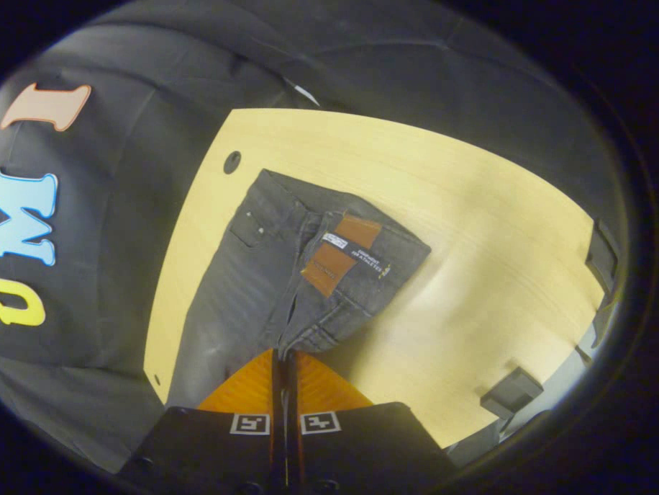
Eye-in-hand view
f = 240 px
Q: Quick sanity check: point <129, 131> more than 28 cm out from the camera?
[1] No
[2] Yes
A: 2
